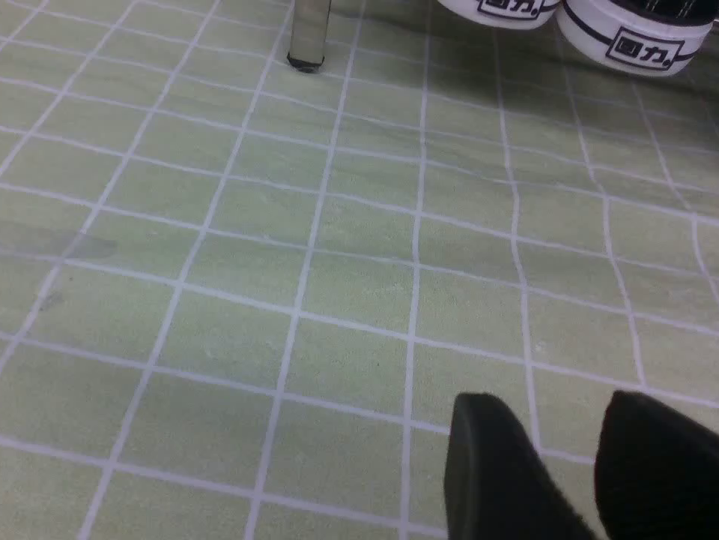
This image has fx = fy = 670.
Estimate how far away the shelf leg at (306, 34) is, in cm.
39.1
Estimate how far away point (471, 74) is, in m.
0.436
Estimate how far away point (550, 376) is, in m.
0.272
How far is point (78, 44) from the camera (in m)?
0.393
